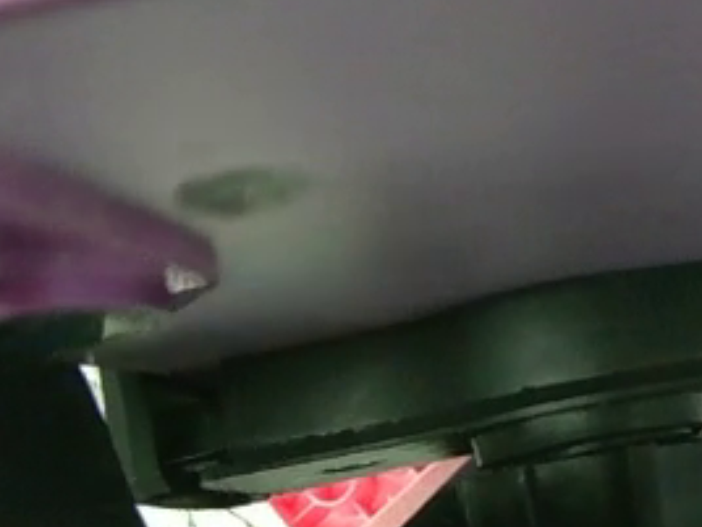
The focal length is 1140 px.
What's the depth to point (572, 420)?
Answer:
The picture puts point (572, 420) at a depth of 10.1 cm.
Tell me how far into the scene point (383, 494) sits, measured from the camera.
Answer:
Seen from the camera, point (383, 494) lies at a depth of 28.3 cm.
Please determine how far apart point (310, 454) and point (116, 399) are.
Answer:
The distance separating point (310, 454) and point (116, 399) is roughly 1.8 cm.
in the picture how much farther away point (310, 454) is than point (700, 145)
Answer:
The depth of point (310, 454) exceeds that of point (700, 145) by 4.0 cm.
